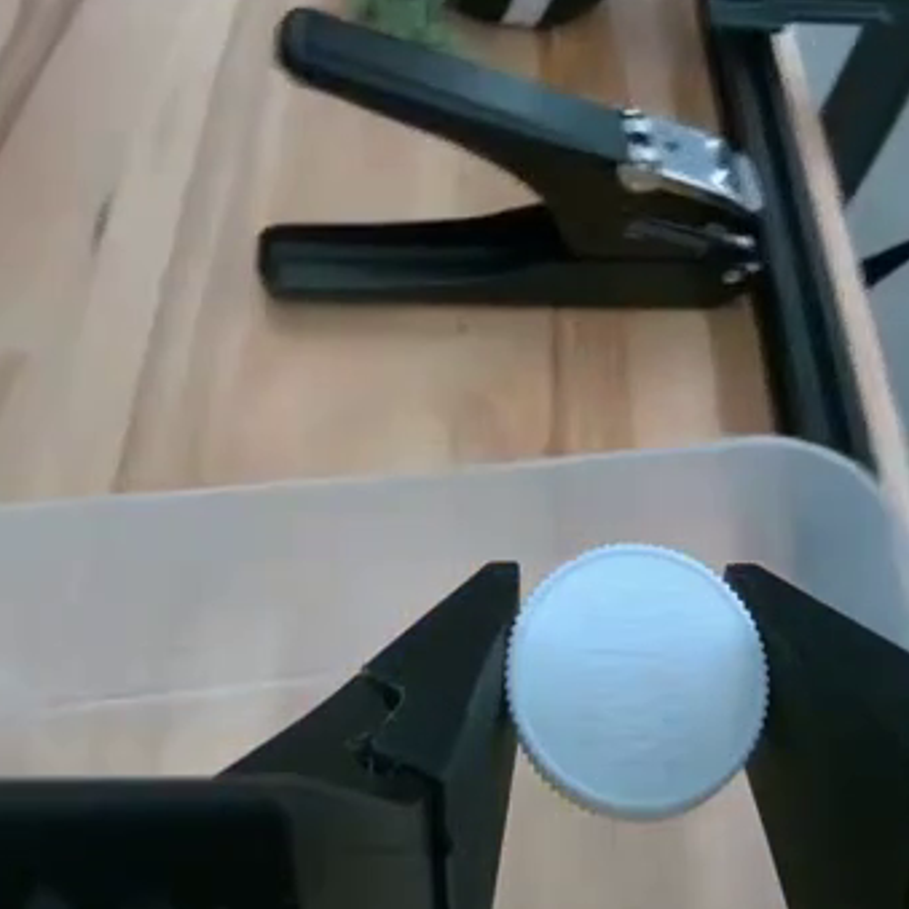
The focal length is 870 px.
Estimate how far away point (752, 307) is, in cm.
27.7
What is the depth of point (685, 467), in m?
0.153
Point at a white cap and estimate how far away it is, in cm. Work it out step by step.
Pixel: (636, 652)
Opposite edges: (636, 545), (636, 819)
Size in the image = 819 - 545 = 274 px
Real size ≈ 2.5 cm
Depth = focal length * real size / size in the image = 870 * 2.5 / 274 = 7.9 cm
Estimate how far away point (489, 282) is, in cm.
25.6
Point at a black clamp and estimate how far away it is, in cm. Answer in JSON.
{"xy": [636, 239], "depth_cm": 24.5}
